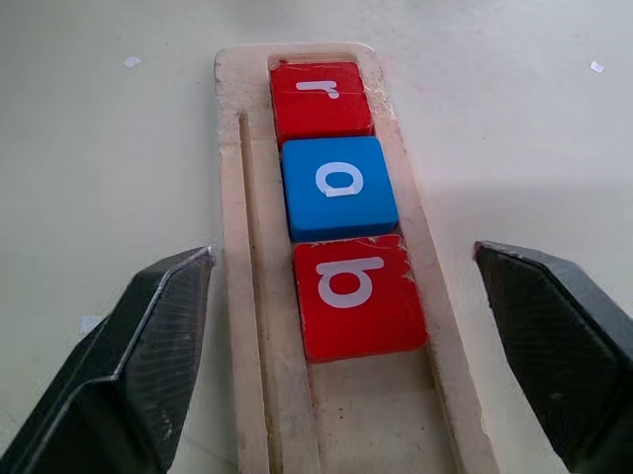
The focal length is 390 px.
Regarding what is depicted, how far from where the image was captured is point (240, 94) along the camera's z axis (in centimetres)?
13.6

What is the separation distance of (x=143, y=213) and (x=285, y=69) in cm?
6.7

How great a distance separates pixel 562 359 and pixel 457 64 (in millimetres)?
132

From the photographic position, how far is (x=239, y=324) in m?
0.100

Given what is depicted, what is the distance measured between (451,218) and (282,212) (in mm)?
55

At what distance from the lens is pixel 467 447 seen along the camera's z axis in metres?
0.091

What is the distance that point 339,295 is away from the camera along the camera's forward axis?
0.098 m

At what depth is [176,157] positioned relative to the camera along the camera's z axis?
12.7cm

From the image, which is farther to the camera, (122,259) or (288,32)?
(288,32)

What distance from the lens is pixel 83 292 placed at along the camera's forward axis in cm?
10.7

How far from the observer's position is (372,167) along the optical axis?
118 mm

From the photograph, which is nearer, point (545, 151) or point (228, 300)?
point (228, 300)

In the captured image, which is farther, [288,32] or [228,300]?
[288,32]

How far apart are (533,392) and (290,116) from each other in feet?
0.321

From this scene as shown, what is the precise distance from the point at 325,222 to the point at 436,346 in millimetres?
44

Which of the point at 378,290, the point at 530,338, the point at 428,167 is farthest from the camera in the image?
the point at 428,167

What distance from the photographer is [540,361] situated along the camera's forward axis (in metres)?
0.073

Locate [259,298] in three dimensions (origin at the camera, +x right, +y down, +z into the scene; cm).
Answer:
(-1.4, 1.7, 10.4)

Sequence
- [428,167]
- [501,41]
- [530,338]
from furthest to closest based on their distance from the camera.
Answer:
[501,41] → [428,167] → [530,338]

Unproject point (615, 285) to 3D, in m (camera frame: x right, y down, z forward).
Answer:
(0.094, 0.016, 0.120)

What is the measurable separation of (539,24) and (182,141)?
0.168 m

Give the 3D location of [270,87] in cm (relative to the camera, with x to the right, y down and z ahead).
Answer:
(-1.4, -5.1, 13.3)

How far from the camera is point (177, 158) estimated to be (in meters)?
0.127
